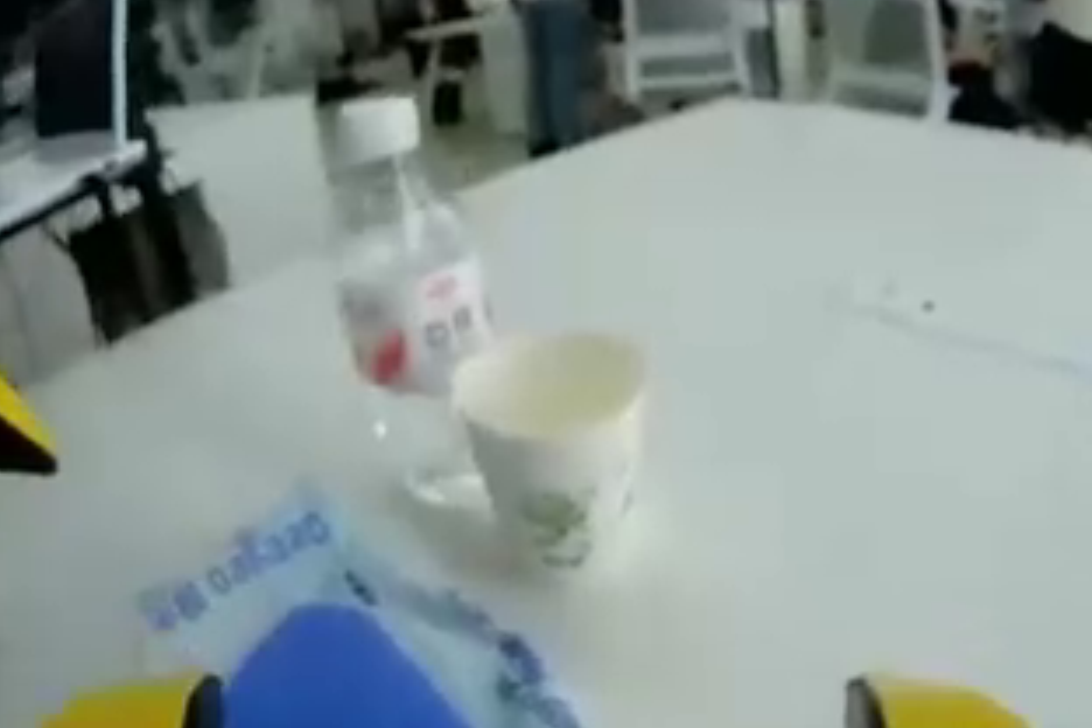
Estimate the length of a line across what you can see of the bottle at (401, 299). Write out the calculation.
Physical size ≈ 5.8 cm
Edges: (340, 304), (483, 294)
Size in the image = √((483 − 340)² + (304 − 294)²) = 143 px
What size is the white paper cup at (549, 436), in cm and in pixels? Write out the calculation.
Physical size ≈ 8.7 cm
Edges: (549, 337), (549, 565)
Size in the image = 565 − 337 = 228 px
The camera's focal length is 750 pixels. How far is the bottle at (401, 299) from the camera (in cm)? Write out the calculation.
Distance from the camera = focal length × physical size ÷ size in the image = 750 × 5.8 ÷ 143 = 30.4 cm
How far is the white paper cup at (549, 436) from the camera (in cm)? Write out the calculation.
Distance from the camera = focal length × physical size ÷ size in the image = 750 × 8.7 ÷ 228 = 28.6 cm
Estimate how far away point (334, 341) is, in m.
0.51
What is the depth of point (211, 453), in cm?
39.8
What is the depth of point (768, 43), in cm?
329.1
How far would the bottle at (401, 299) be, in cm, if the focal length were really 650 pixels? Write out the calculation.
Distance from the camera = focal length × physical size ÷ size in the image = 650 × 5.8 ÷ 143 = 26.4 cm
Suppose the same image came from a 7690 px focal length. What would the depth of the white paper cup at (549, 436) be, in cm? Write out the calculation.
Distance from the camera = focal length × physical size ÷ size in the image = 7690 × 8.7 ÷ 228 = 293.4 cm
